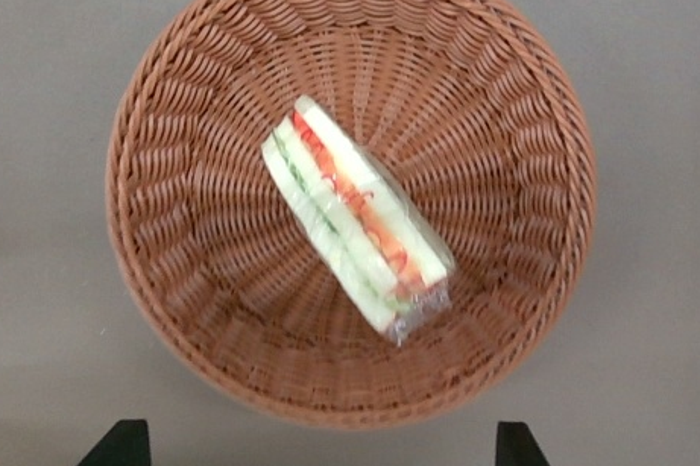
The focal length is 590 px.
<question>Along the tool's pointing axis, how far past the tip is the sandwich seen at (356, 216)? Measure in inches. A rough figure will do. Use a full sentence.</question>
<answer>Moving straight along its axis, the tool tip reaches the level of the sandwich seen at (356, 216) after 6 inches.</answer>
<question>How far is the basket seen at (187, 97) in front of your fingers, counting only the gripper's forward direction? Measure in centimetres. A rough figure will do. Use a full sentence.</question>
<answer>Along where the gripper points, the separation between its tips and the basket seen at (187, 97) is 22 centimetres.</answer>
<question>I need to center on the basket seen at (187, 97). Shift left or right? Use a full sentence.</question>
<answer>Relative to the end effector, the basket seen at (187, 97) falls on the left.</answer>
